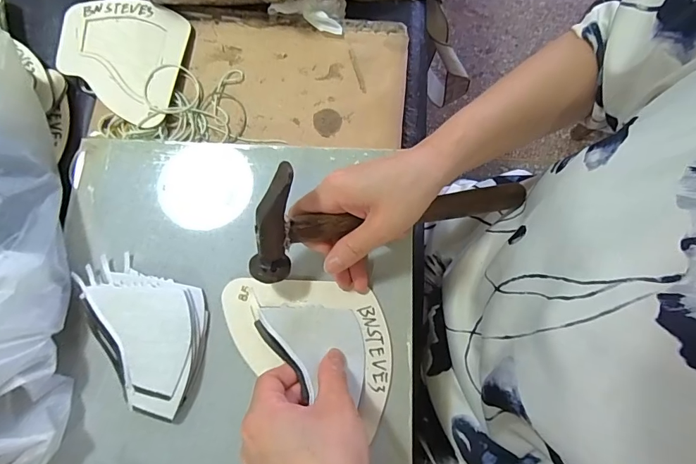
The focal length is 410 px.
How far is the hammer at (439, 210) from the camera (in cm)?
32.4
